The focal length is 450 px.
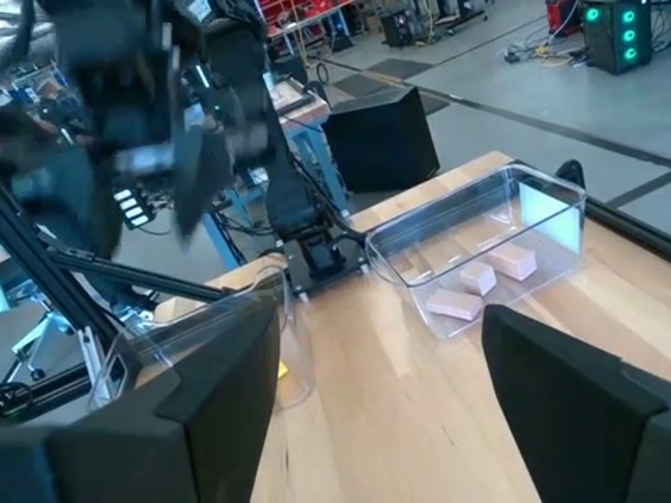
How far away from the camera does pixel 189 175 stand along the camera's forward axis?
0.28m

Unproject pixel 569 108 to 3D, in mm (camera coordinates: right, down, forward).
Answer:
(1527, -934, 2876)

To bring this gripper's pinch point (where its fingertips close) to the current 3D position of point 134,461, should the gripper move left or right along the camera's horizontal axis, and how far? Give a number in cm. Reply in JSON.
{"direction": "left", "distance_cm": 3.3}

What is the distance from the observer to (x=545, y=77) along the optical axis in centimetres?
348.6

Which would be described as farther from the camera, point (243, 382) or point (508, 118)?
point (508, 118)

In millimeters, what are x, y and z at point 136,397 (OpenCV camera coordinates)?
(-28, 20, 63)

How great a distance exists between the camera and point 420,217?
71.5 centimetres

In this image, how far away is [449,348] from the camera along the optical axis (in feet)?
1.70

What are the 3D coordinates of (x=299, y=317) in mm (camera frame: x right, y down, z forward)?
(-53, 100, 681)

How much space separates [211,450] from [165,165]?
0.869 feet

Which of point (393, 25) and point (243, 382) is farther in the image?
point (393, 25)

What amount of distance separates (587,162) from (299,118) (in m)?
1.49

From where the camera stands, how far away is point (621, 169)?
2.10 metres

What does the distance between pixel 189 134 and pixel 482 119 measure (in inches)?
128.86

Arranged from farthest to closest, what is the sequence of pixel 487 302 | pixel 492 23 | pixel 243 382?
pixel 492 23
pixel 487 302
pixel 243 382

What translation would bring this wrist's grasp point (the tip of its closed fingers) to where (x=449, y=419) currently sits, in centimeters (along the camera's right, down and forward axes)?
(10.0, 14.9, 33.4)

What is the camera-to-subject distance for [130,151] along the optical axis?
0.978 feet

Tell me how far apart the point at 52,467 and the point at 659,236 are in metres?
0.63

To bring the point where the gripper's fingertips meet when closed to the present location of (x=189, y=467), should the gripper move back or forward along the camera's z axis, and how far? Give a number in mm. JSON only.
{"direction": "back", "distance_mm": 51}

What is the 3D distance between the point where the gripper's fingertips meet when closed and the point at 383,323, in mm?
498

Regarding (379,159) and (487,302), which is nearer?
(487,302)

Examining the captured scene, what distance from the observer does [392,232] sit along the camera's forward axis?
71.1cm

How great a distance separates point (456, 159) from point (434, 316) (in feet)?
8.06

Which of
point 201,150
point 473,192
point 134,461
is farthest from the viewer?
point 473,192

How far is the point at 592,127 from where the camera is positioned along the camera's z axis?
2.54 metres

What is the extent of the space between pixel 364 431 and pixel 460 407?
102mm

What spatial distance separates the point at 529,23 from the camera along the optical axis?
15.274ft
